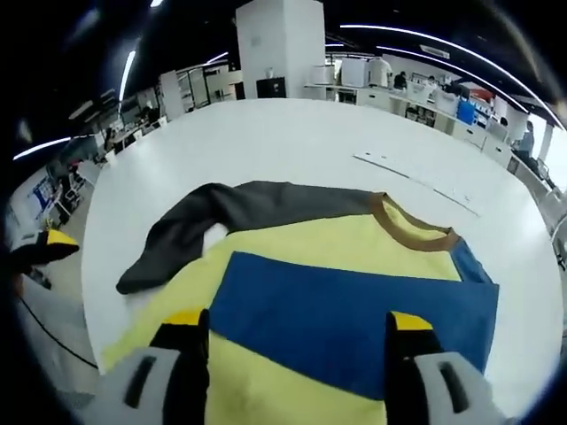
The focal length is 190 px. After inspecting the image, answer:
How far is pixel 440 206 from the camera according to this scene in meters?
0.233

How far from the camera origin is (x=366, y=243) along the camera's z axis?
0.636 ft

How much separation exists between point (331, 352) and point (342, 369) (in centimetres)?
1.8

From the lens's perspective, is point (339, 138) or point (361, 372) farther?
point (339, 138)

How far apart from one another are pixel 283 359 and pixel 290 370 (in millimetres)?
12

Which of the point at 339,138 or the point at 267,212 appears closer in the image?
the point at 267,212

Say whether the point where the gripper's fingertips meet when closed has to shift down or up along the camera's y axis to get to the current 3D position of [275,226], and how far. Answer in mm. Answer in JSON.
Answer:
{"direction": "up", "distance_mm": 56}

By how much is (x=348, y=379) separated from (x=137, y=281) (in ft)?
0.793

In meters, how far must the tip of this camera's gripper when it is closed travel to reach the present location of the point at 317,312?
0.026

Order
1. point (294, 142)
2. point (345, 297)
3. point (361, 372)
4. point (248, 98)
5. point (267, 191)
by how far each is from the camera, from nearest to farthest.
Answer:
point (361, 372)
point (345, 297)
point (267, 191)
point (294, 142)
point (248, 98)

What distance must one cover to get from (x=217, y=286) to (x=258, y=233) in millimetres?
77

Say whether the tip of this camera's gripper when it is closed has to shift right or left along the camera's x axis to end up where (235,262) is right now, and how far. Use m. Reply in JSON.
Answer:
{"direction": "left", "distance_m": 0.071}

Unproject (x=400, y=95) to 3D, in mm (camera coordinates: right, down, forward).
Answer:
(1225, -1508, 1479)

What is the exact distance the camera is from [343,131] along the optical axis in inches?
17.94

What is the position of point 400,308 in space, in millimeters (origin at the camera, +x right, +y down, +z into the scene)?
(96, 74, 137)

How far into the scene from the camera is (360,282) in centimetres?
16.1

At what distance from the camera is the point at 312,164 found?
32.5 cm

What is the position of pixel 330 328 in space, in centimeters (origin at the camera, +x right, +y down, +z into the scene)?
(3.0, 8.3, 13.5)

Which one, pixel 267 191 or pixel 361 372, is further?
pixel 267 191

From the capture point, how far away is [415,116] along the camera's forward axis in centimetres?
303.5

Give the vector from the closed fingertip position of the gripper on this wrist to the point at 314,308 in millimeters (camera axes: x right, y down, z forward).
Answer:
(7, 14, 20)

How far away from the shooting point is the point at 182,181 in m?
0.330

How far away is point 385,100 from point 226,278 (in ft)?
7.258

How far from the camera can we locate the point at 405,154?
0.359 meters

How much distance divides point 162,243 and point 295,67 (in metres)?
2.684

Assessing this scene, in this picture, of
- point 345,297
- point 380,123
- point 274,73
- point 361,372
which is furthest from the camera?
point 274,73

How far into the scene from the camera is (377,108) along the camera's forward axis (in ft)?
5.246
